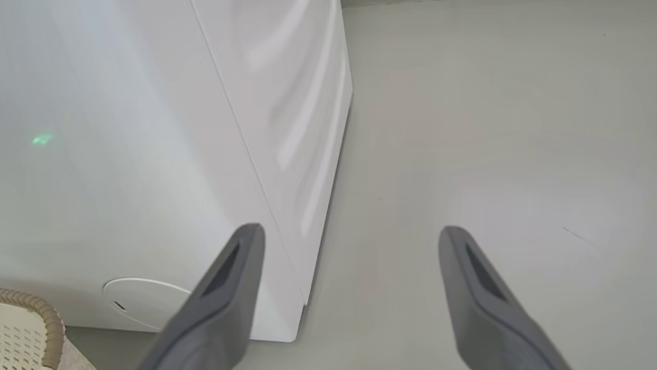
60 cm — is the round cover at pixel (141, 296) closer than that to the camera? Return a boolean.
Answer: true
is the spot at (177, 109) nearer to camera compared to the spot at (588, 83)
Return a boolean.
Answer: true
Depth reading at the spot at (592, 205)? Give it in centimeters.
Answer: 43.3 cm
depth of the spot at (599, 254)
Give it in centimeters.
Answer: 39.5 cm
